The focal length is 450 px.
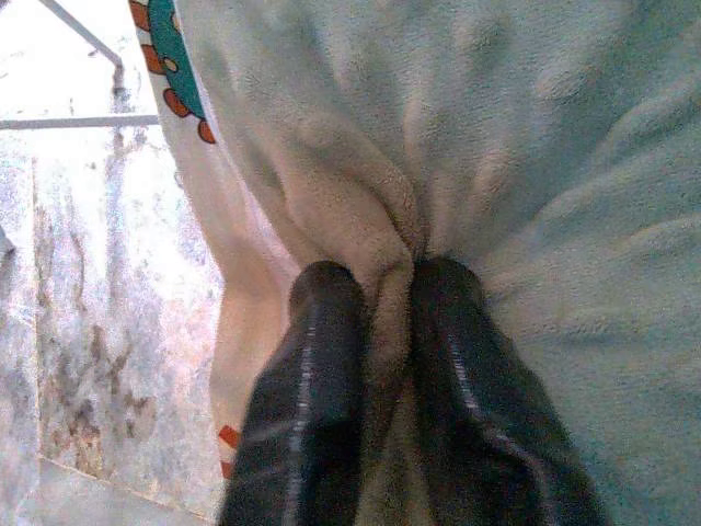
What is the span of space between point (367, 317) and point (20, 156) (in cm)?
98.6

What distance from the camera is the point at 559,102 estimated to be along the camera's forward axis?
83mm

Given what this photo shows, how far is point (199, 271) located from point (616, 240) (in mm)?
558

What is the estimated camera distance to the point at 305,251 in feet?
0.324

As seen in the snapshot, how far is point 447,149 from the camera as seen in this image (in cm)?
9.0

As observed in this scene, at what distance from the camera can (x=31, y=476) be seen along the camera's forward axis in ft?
1.742

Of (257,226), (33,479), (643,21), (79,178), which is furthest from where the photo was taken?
(79,178)

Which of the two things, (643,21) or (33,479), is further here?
(33,479)

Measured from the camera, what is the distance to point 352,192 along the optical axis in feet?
0.302

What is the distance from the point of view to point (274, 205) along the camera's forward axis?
0.327ft

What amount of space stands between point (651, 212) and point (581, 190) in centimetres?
1.3

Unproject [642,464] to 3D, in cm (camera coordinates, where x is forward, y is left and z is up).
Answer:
(7.5, -4.9, -3.4)

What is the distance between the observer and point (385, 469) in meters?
0.084

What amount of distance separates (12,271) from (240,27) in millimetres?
784

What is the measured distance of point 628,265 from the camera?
86mm

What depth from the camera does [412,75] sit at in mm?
89

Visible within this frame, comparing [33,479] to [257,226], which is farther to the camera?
[33,479]

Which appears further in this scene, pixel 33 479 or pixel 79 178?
pixel 79 178

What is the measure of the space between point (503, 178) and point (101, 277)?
66.7 cm

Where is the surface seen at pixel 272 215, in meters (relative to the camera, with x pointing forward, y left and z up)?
(0.101, 0.018, 0.011)

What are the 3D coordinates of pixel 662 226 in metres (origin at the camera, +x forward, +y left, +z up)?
(0.084, -0.058, 0.007)

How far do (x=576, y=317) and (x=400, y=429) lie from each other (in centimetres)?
4.1

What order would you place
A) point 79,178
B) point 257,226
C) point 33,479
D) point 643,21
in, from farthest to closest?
1. point 79,178
2. point 33,479
3. point 257,226
4. point 643,21
